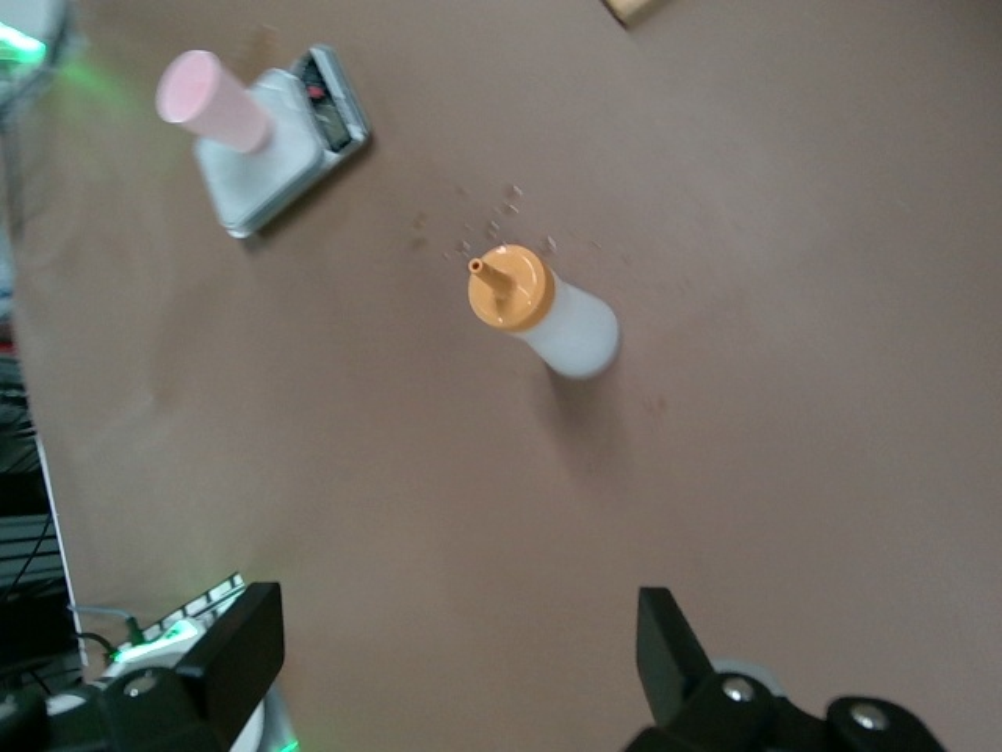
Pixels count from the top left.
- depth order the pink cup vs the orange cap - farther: the pink cup
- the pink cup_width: 7 cm
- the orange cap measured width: 5 cm
